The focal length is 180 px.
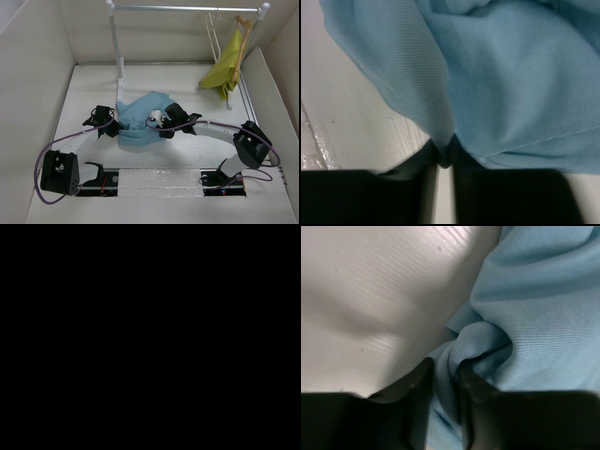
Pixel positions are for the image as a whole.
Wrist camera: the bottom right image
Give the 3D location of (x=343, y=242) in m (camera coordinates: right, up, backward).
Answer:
(-0.059, 0.054, -0.099)

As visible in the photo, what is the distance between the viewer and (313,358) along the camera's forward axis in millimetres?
126

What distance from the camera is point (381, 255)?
0.111 metres

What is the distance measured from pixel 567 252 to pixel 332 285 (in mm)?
153

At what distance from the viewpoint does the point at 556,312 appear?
10.8 centimetres

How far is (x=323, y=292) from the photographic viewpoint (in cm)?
10.7

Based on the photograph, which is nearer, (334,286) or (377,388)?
(334,286)

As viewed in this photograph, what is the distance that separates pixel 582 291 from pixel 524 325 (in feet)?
0.166

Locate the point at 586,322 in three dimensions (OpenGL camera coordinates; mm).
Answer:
(79, 11, -107)

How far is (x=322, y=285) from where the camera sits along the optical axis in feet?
0.346

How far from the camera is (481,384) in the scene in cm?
8.8

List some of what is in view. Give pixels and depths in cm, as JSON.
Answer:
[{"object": "trousers", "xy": [488, 333], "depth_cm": 11.7}]

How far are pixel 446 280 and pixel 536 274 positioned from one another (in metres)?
0.064

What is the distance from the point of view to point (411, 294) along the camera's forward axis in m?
0.133

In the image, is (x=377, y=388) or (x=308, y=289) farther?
(x=377, y=388)

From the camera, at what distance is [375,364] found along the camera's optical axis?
153 millimetres

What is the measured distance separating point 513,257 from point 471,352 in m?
0.070

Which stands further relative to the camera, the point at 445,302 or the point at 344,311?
the point at 445,302
